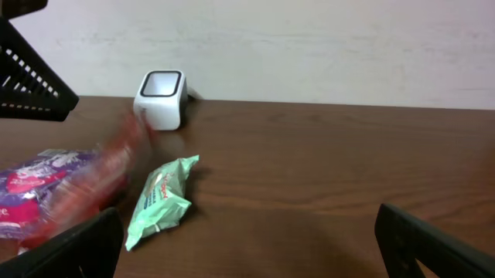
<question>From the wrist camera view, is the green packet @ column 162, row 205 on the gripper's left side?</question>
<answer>Yep.</answer>
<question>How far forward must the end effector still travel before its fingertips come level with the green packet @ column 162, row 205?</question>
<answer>About 13.7 centimetres.</answer>
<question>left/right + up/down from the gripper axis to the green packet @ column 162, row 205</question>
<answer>Left by 8.7 centimetres; down by 10.3 centimetres.</answer>
